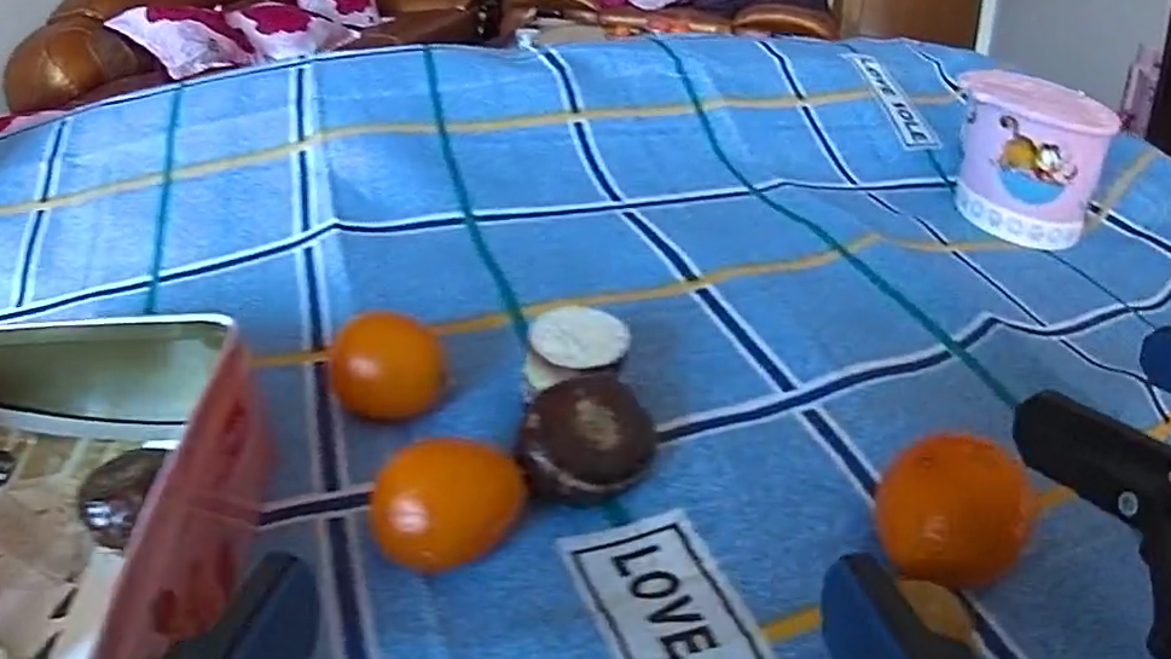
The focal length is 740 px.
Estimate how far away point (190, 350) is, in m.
0.21
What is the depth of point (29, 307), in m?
0.29
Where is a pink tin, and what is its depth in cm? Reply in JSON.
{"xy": [1033, 136], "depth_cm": 32.9}
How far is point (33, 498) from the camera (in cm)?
19.8
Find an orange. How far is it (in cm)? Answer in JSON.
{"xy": [450, 501], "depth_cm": 17.9}
